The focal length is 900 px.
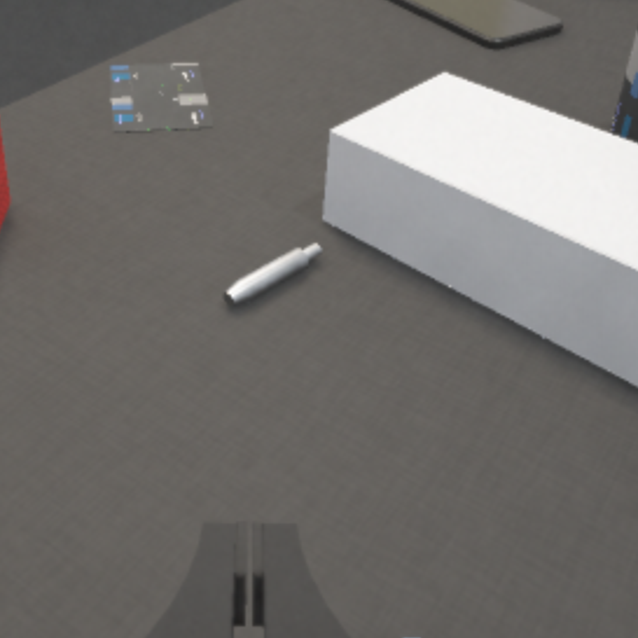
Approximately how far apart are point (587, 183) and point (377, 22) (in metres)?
0.299

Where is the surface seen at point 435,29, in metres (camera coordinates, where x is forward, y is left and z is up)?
(0.607, -0.081, 0.200)

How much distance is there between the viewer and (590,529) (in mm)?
294

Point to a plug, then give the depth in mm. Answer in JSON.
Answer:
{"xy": [269, 274], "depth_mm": 366}

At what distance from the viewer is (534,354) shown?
355 millimetres

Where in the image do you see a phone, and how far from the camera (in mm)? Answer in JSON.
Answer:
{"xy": [461, 5], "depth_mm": 622}

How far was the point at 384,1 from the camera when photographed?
2.113 feet

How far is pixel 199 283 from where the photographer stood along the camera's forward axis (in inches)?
14.67

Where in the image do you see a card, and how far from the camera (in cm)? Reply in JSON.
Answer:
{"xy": [157, 99], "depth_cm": 49.8}

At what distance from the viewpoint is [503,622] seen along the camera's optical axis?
267 millimetres

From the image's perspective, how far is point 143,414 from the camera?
0.315m

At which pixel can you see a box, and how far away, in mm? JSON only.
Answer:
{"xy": [634, 260], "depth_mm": 323}

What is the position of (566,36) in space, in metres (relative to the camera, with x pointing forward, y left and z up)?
(0.610, -0.170, 0.194)

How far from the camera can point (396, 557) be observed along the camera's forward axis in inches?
11.04

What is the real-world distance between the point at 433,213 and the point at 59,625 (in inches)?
8.12

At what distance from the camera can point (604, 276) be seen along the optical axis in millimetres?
330
